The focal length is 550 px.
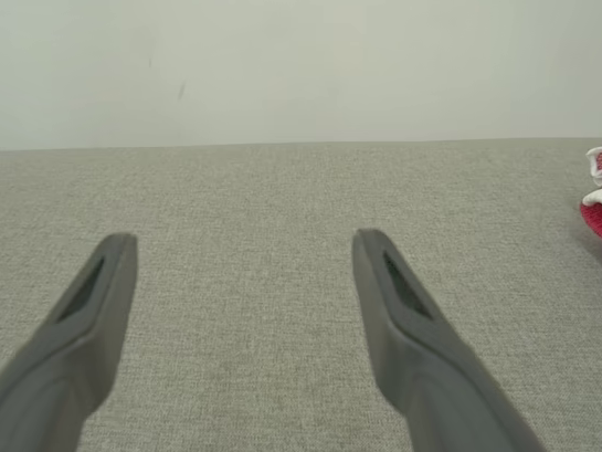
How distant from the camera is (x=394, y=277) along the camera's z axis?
99 millimetres

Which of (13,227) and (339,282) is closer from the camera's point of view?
(339,282)

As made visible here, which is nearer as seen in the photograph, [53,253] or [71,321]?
[71,321]

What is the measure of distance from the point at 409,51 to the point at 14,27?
17.97 inches

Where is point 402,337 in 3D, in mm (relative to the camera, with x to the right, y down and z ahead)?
(16, 18, 85)

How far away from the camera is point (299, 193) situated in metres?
0.38

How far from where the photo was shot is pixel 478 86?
630 mm

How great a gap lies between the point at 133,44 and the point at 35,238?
35.5cm

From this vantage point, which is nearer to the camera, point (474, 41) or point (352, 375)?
point (352, 375)

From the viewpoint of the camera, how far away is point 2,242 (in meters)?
0.32

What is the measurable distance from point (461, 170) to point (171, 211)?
8.63 inches

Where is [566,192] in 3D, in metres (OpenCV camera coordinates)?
(0.183, -0.023, 0.381)

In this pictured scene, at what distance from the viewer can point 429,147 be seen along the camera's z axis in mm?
467

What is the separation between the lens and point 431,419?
7.5 cm

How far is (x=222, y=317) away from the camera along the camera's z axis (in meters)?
0.27

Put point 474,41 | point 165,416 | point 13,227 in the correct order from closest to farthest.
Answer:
1. point 165,416
2. point 13,227
3. point 474,41

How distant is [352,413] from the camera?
0.22 m

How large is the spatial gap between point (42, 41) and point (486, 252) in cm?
55.4

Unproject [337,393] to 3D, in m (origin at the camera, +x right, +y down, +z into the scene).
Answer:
(0.015, 0.073, 0.230)

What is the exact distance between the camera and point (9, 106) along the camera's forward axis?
64.2cm

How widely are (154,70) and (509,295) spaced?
49.2 centimetres

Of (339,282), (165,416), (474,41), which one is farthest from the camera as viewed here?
(474,41)
